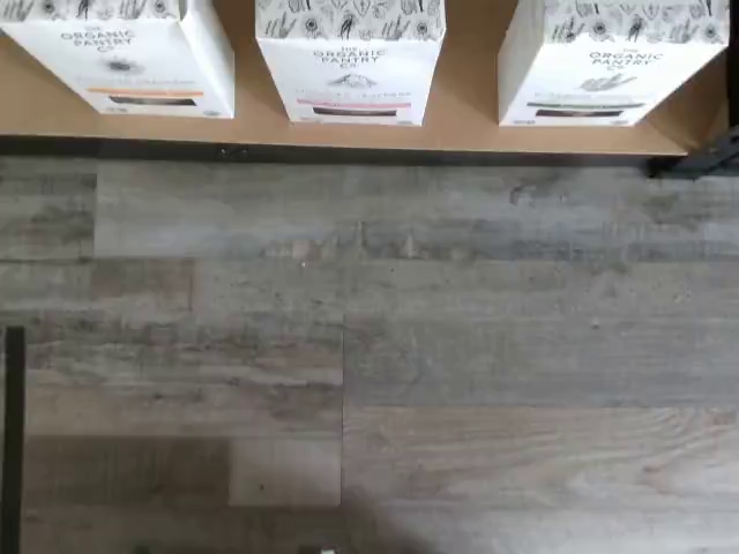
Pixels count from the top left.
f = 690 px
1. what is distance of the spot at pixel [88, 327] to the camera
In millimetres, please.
681 mm.
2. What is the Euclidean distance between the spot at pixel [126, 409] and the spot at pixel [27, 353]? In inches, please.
4.4 in.
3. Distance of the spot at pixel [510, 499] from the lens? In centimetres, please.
66.8 cm.
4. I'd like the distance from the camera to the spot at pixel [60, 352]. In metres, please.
0.679 m.
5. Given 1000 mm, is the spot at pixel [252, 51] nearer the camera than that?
Yes.
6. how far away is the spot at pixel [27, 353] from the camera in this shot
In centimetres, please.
67.9 cm.
